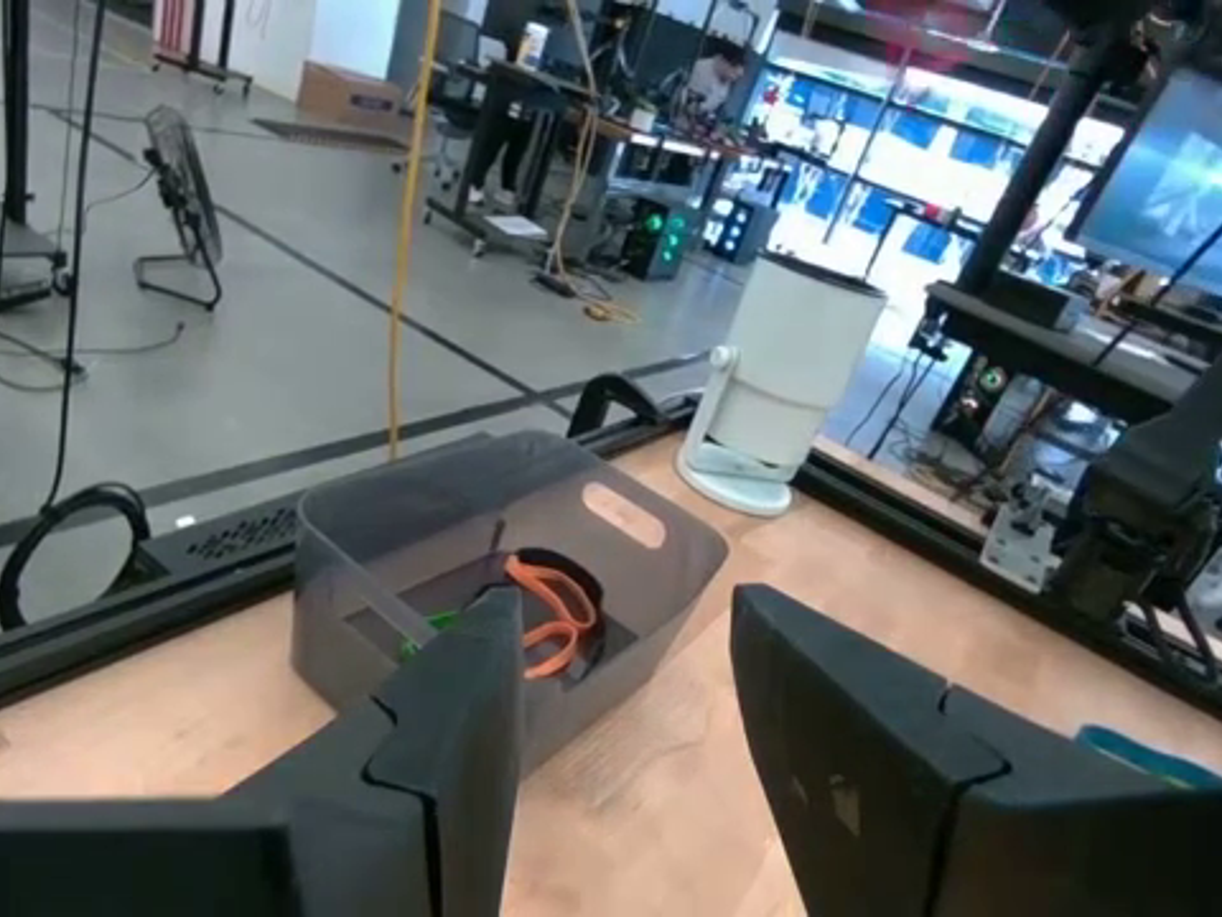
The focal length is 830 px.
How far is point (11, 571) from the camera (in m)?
1.256
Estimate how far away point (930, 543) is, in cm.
69.9
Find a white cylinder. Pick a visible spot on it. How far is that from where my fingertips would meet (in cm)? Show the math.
Where the fingertips would meet: pixel (623, 611), depth ≈ 11.0 cm
White cylinder: pixel (808, 309), depth ≈ 59.7 cm
Ahead = object depth − fingertip depth = 59.7 − 11.0 = 48.7 cm
Right of the fingertips ≈ 18.0 cm
Down from the fingertips ≈ -13.3 cm
Straight-line distance = √(ahead² + right² + down²) = √(48.7² + 18.0² + (-13.3)²) = 53.6 cm
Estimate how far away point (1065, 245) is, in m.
1.159
